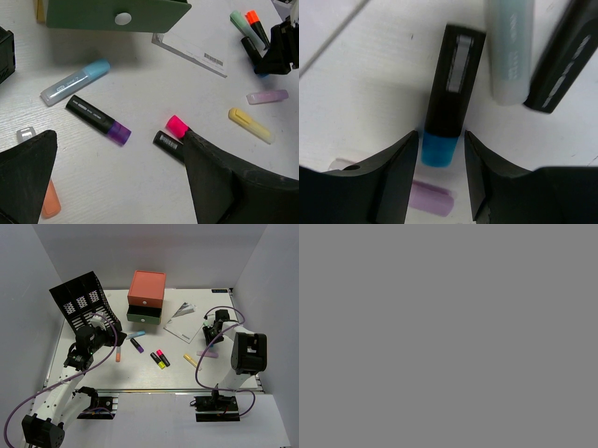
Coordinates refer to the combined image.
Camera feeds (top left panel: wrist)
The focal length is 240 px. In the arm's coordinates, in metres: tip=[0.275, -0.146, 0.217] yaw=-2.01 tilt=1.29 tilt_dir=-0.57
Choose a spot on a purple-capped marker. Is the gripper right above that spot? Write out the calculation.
Purple-capped marker: pixel (98, 121)
Going straight down, the gripper lands at: (62, 172)
Gap right in the image ≈ 0.042 m
Gap up in the image ≈ 0.075 m
Image right, in the arm's axes = (cos(yaw), sin(yaw)) = (cos(-2.01), sin(-2.01)) = (-0.425, -0.905)
Image up, in the arm's axes = (-sin(yaw), cos(yaw)) = (0.905, -0.425)
Move = gap right × image right + gap up × image up = 0.042 × (-0.425, -0.905) + 0.075 × (0.905, -0.425) = (0.050, -0.070) m
New position = tip + move = (0.275, -0.146) + (0.050, -0.070) = (0.325, -0.216) m
Distance to move = √(0.050² + (-0.070)²) = 0.086 m
Lined up (within 0.02 m)? 0.086 ≥ 0.02, so no
